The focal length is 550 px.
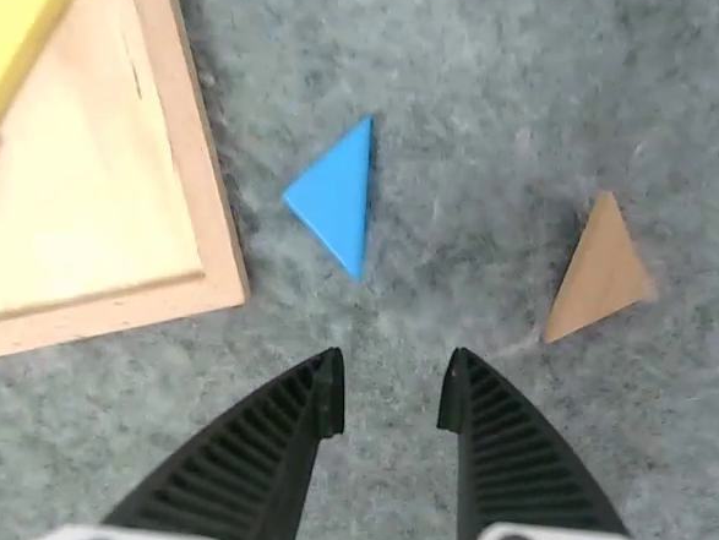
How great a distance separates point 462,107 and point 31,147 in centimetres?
12.7

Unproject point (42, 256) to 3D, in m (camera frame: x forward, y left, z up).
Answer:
(0.168, 0.095, 0.004)

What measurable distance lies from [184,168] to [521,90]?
0.102m

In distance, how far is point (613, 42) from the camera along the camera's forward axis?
6.52 inches

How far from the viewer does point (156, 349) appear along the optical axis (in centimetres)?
17.6

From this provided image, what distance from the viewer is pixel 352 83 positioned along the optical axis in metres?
0.165

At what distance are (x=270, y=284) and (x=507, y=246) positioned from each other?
0.075 meters

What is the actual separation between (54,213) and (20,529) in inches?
4.15

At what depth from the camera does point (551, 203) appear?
17.3 centimetres

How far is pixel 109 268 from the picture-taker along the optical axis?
16.9cm

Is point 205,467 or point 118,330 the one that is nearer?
point 205,467

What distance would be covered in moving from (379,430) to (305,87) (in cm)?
11.0

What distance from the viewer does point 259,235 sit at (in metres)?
0.171

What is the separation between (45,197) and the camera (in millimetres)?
165

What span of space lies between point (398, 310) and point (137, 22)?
113mm

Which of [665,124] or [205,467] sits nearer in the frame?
[205,467]

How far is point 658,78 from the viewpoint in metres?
0.168

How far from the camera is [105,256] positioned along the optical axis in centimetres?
16.9

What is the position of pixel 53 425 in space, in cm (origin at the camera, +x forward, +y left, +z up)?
(17.8, 9.7, -4.9)

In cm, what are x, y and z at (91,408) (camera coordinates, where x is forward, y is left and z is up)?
(17.7, 8.5, -4.4)
